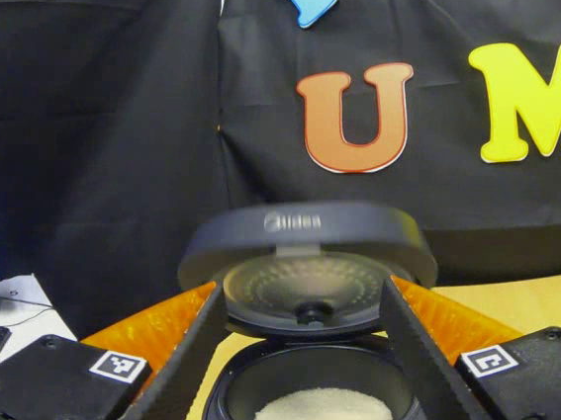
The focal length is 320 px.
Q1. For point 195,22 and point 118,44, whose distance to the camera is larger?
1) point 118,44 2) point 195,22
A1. 2) point 195,22

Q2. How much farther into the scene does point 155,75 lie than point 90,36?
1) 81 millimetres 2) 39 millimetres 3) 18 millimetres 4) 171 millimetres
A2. 4) 171 millimetres

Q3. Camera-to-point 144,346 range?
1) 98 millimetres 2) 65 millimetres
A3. 1) 98 millimetres

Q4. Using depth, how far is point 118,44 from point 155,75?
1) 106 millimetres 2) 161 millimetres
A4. 2) 161 millimetres

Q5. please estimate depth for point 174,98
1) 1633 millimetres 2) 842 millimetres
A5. 2) 842 millimetres

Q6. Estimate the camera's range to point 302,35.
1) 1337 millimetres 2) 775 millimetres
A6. 2) 775 millimetres

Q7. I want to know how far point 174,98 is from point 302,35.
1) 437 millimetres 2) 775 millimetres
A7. 1) 437 millimetres

